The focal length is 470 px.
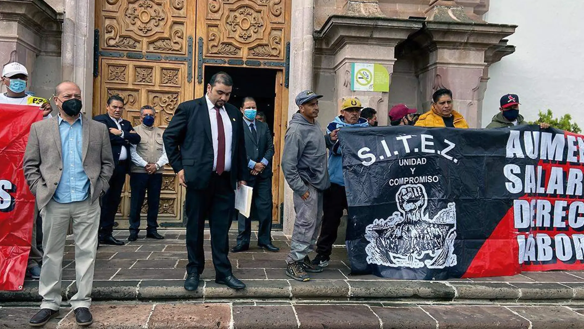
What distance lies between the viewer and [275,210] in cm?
845

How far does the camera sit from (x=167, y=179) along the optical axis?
818 centimetres

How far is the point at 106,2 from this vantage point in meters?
8.01

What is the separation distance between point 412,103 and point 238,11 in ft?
11.4

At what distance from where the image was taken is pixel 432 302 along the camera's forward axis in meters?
4.96

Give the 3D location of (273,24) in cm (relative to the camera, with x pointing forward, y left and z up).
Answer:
(838, 33, 248)

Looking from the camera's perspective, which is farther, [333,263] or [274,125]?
[274,125]

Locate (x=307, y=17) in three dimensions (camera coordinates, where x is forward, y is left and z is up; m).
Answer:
(7.84, -0.26, 2.43)

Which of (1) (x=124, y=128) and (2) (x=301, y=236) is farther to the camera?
(1) (x=124, y=128)

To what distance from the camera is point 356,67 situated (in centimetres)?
733

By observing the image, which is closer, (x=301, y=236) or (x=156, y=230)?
(x=301, y=236)

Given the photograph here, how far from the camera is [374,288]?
4.96 m

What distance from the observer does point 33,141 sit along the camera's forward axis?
407cm

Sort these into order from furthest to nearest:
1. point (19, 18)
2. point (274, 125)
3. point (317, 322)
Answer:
point (274, 125)
point (19, 18)
point (317, 322)

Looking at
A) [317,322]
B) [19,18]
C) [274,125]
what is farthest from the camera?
[274,125]

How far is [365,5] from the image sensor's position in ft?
24.8

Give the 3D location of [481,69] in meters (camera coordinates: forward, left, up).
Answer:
(7.67, -3.08, 1.55)

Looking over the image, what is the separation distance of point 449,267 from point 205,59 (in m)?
5.24

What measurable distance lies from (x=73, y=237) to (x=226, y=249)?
3597 mm

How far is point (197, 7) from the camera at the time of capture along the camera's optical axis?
8188 mm

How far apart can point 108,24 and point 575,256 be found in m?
7.81

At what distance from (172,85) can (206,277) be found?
4.12 meters

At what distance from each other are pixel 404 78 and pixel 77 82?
17.9ft
